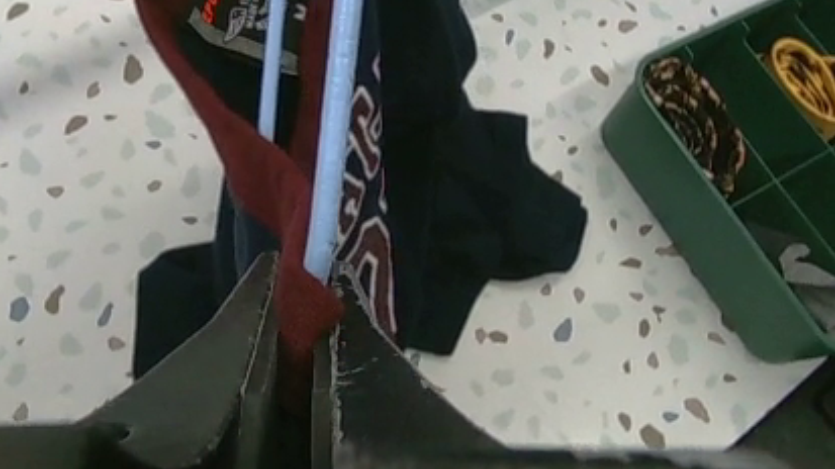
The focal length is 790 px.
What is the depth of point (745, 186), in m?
0.562
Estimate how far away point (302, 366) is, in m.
0.096
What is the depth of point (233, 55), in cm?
23.3
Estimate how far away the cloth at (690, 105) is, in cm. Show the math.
True size ≈ 9.5 cm
Opposite edges: (658, 62), (739, 170)
Apparent size = √((739 - 658)² + (170 - 62)²) = 135 px
Depth = focal length × true size / apparent size = 790 × 9.5 / 135 = 55.6 cm
